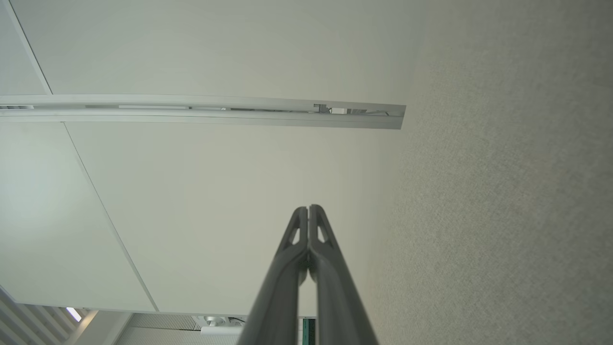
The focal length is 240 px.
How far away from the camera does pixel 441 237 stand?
0.232 meters

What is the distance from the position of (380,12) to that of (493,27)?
45.5cm

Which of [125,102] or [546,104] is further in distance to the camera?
[125,102]

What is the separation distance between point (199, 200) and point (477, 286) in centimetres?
78.9

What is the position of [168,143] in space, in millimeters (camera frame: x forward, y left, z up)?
(705, 413, 143)

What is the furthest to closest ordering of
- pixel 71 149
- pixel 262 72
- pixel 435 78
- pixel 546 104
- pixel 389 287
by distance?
1. pixel 71 149
2. pixel 262 72
3. pixel 389 287
4. pixel 435 78
5. pixel 546 104

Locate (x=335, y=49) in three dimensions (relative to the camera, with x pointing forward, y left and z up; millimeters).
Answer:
(573, -73, 348)

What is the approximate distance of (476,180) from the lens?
188 millimetres

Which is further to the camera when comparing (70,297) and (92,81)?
(70,297)

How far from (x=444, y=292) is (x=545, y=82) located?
0.184 m

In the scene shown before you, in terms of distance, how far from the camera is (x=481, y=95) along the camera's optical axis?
0.619 feet

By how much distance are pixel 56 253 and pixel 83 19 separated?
0.857 m

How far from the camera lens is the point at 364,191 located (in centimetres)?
74.5

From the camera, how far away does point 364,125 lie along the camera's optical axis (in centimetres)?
64.9

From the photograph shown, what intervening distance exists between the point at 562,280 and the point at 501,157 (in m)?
0.085

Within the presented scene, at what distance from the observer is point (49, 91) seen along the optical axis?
0.618 m

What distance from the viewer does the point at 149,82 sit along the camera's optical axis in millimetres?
626

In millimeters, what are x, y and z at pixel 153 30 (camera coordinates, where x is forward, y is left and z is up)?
(563, 375, 396)

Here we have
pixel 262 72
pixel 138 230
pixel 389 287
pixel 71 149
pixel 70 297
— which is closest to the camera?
pixel 389 287

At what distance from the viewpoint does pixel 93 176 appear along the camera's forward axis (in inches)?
29.96

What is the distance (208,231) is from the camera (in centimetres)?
85.6

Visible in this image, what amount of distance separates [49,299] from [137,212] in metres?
0.727

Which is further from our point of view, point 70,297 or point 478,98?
point 70,297
